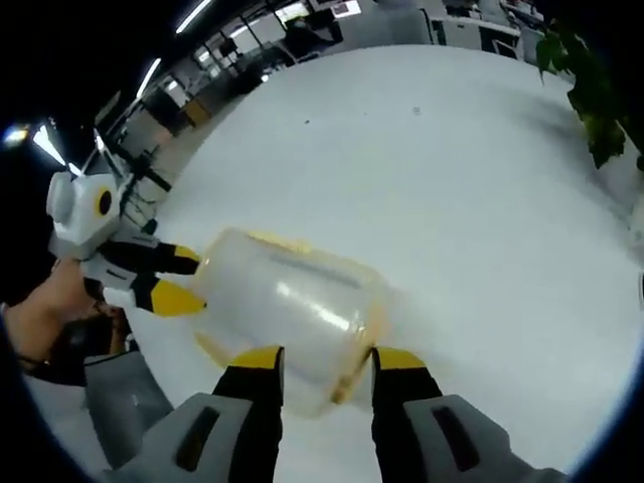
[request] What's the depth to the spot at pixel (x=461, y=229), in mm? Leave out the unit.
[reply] 182
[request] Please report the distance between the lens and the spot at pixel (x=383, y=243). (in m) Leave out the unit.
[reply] 0.210
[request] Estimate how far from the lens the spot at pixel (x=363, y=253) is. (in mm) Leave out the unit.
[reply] 214
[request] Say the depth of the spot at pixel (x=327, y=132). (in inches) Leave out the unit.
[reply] 13.1
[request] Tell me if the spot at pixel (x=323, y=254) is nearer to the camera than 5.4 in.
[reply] no
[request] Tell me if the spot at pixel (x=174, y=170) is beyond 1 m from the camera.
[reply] yes
